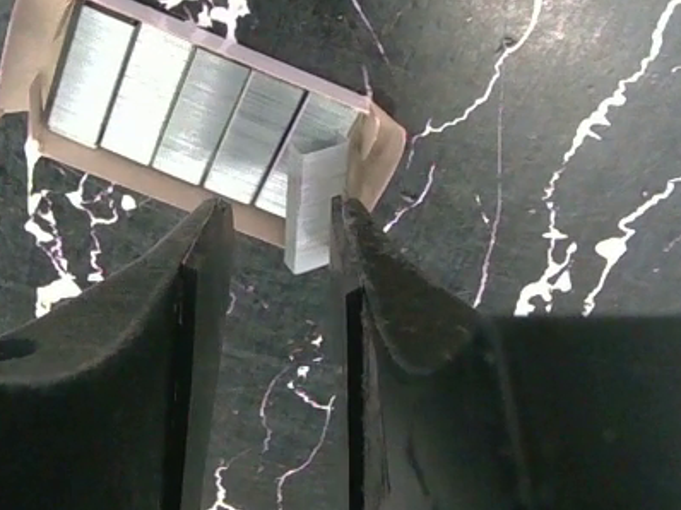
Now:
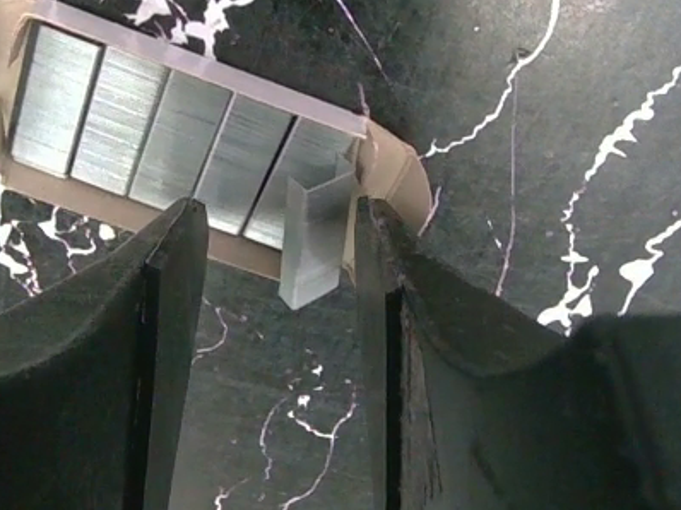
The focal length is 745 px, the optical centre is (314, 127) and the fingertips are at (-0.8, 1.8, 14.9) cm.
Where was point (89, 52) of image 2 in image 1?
[125, 31]
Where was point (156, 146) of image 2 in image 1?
[180, 119]
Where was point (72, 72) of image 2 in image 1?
[108, 50]
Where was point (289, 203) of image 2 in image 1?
[293, 171]
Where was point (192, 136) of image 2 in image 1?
[212, 110]
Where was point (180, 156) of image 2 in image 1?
[201, 129]
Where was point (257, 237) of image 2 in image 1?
[266, 206]
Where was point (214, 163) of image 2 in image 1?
[231, 136]
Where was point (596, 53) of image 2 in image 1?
[574, 44]
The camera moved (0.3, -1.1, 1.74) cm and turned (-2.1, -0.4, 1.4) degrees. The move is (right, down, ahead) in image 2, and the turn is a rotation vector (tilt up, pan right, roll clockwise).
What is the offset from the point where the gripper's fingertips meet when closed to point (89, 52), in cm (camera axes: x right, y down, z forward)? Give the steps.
Same point in image 1: (125, 31)
Lens distortion: small
With the camera's turn undone = (125, 31) rotated by (2.1, 0.4, -1.4) degrees = (127, 8)
Disparity in y = 8 − 52 = -44 px
Pixels from centre = 8 − 127 = -119 px
Depth = (focal length × move down − pixels from centre × move ahead) / disparity = (745 × (-1.1) − (-119) × 1.74) / (-44) = (-819.5 − (-207.06)) / (-44) = -612.44 / (-44) = 13.9 cm
Right of the camera = (x − centre x) × depth / focal length = (89 − 314) × 13.9 / 745 = -4.2 cm
Down from the camera = (y − centre y) × depth / focal length = (52 − 127) × 13.9 / 745 = -1.4 cm
Offset = (right, down, depth) − fingertips = (-4.2, -1.4, 13.9) − (-0.8, 1.8, 14.9) = (-3.4, -3.2, -1.0) cm
Between the fingers? no
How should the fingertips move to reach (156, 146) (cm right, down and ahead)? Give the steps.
Same point in image 1: (180, 119)
Lens distortion: small
With the camera's turn undone = (180, 119) rotated by (2.1, 0.4, -1.4) degrees = (185, 95)
Disparity in y = 95 − 146 = -51 px
Pixels from centre = 95 − 127 = -32 px
Depth = (focal length × move down − pixels from centre × move ahead) / disparity = (745 × (-1.1) − (-32) × 1.74) / (-51) = (-819.5 − (-55.68)) / (-51) = -763.82 / (-51) = 15.0 cm
Right of the camera = (x − centre x) × depth / focal length = (156 − 314) × 15.0 / 745 = -3.2 cm
Down from the camera = (y − centre y) × depth / focal length = (146 − 127) × 15.0 / 745 = 0.4 cm
Offset = (right, down, depth) − fingertips = (-3.2, 0.4, 15.0) − (-0.8, 1.8, 14.9) = (-2.4, -1.4, 0.1) cm
Between the fingers? maybe
